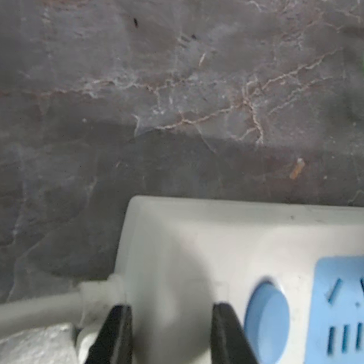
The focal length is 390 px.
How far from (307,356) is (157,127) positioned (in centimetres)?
7.8

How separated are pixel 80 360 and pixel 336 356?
78mm

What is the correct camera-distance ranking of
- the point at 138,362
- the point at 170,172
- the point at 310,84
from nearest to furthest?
the point at 138,362, the point at 170,172, the point at 310,84

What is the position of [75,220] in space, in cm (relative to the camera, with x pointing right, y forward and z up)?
(-3.1, 11.6, -0.9)

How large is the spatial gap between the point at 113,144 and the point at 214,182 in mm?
39

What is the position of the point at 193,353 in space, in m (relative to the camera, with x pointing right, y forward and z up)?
(0.002, 0.106, -0.039)

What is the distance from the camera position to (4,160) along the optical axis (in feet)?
0.34

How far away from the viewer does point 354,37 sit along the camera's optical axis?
15.8cm

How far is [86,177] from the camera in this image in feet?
0.38

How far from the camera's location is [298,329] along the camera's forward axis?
12.2 cm

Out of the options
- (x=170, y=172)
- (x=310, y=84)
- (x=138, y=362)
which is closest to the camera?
(x=138, y=362)

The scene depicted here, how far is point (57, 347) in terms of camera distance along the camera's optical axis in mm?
120

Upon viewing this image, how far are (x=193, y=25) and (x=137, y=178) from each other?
5.0 cm

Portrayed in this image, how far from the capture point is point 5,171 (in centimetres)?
10.4

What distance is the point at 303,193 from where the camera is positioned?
0.16m

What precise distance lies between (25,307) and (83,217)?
0.03 m

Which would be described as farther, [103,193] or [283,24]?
[283,24]

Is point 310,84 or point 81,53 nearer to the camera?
point 81,53

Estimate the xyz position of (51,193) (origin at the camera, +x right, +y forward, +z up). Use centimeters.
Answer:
(-3.7, 11.1, -0.2)

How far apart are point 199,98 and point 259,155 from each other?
0.105 feet

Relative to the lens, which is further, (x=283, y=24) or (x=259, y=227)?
(x=283, y=24)

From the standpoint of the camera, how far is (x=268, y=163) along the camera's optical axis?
0.479 feet

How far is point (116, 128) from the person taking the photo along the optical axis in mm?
116
